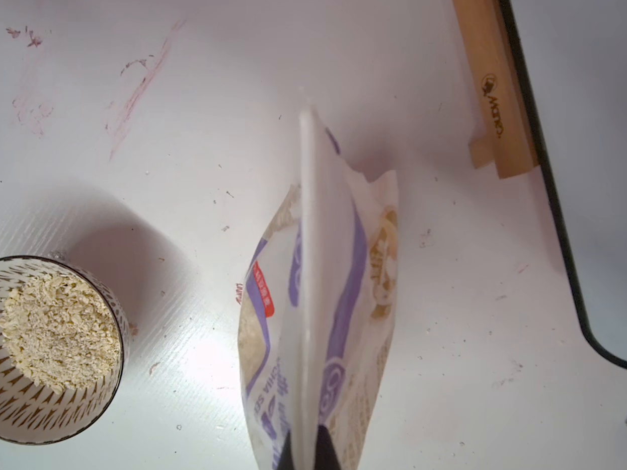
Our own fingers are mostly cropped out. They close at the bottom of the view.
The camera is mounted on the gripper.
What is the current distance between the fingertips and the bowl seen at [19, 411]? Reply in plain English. approx 23.9 cm
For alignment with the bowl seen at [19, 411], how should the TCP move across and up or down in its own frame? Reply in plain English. You'd move 19.3 cm left and 10.3 cm down.
